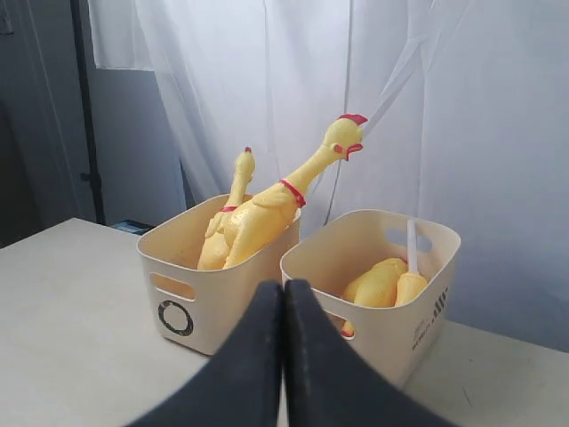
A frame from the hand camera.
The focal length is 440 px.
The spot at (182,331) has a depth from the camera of 60.7 centimeters.
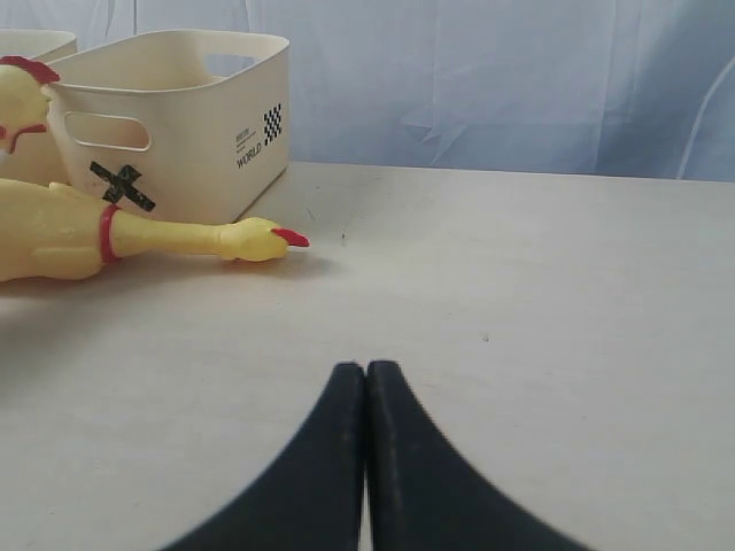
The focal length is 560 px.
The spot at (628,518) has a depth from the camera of 29.9 centimeters.
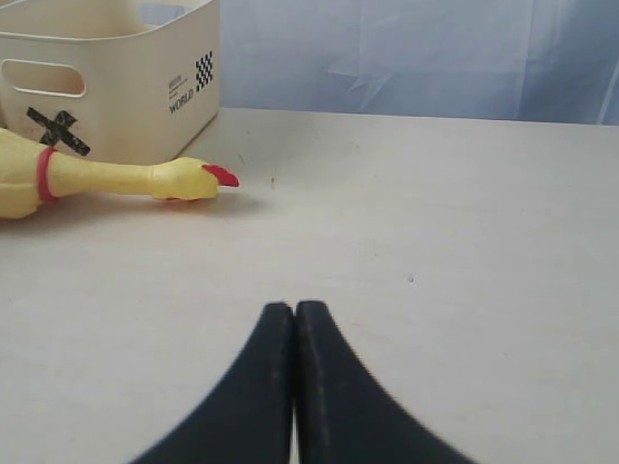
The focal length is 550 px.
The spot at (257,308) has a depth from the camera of 39.5 centimeters.
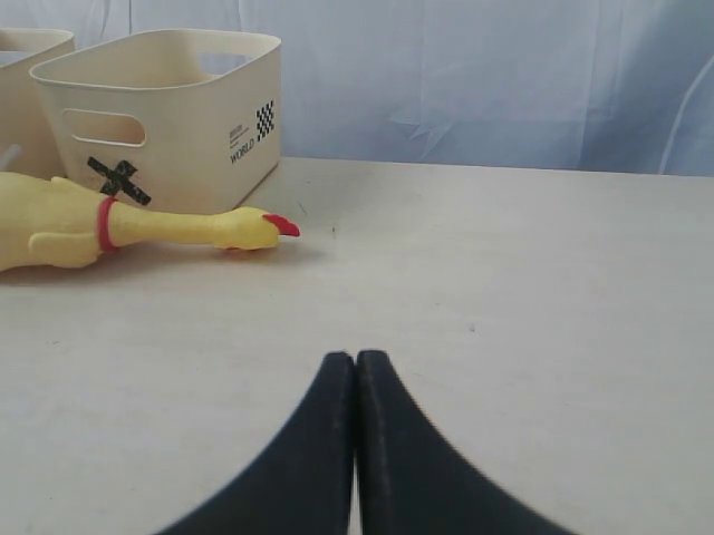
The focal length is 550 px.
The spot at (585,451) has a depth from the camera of 32.7 centimeters.
